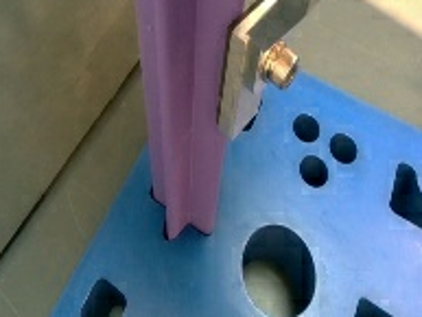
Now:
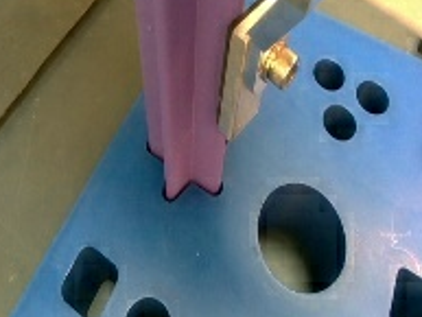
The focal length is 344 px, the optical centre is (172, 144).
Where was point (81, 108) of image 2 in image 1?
hidden
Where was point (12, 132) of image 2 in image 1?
[105, 131]
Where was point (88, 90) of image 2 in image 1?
hidden
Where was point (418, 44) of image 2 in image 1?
out of view
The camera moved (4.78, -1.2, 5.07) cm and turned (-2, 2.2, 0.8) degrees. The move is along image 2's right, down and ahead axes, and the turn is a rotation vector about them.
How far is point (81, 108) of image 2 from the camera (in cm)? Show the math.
Same point in image 1: hidden, so can't triangulate
Estimated depth ≈ 26.5 cm
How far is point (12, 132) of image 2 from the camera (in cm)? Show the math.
Same point in image 1: (105, 131)
Lens distortion: small
With the camera's turn undone = (105, 131) rotated by (2, -2.2, -0.8) degrees = (91, 120)
Shift in x = 91 - 12 = 79 px
Pixels from centre = 91 - 172 = -81 px
Depth = (focal length · move right - pixels from centre · move ahead) / shift = (344 · 4.78 - (-81) · 5.07) / 79 = (1644.32 - (-410.67)) / 79 = 2054.99 / 79 = 26.0 cm
